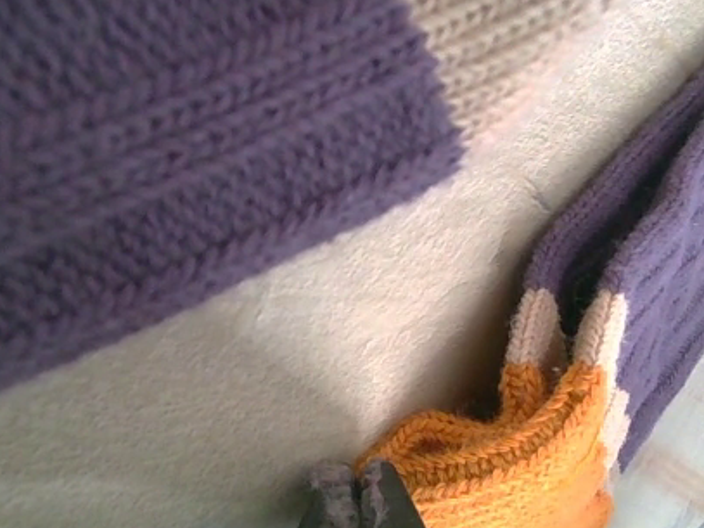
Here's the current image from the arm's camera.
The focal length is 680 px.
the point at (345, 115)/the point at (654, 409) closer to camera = The point at (345, 115)
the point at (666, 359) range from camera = 14.6 centimeters
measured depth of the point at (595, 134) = 10.7 centimeters
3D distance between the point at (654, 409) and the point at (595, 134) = 7.5 centimeters
